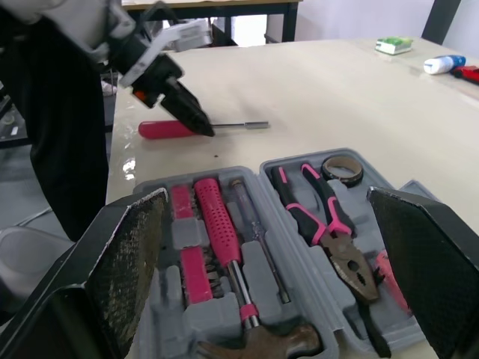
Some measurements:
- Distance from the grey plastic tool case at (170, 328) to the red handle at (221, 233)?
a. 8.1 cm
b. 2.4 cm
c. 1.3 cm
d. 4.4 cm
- a
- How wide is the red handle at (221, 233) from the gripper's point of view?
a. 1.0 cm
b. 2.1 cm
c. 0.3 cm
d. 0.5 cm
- b
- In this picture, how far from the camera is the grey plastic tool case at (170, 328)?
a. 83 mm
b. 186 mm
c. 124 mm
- b
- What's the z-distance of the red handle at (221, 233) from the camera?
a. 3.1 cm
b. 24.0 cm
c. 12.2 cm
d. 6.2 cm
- b
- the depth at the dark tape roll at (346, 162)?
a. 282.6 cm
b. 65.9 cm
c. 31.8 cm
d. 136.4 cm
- c
